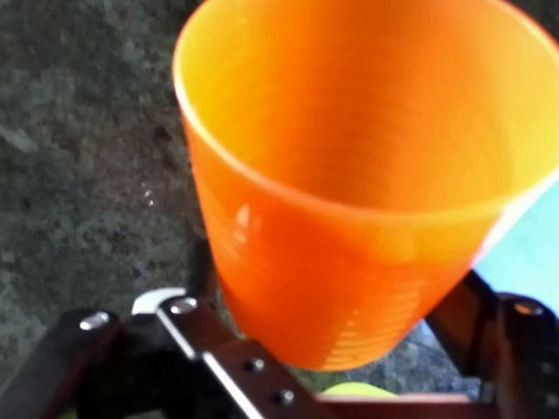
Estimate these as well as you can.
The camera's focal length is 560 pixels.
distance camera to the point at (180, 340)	111 millimetres
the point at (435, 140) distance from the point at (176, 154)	129 millimetres
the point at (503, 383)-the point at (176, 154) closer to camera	the point at (503, 383)
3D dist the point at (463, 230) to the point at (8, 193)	184 millimetres
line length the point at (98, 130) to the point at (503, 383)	183 millimetres
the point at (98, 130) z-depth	228 millimetres
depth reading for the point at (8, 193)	215 millimetres
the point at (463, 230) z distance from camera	92 millimetres
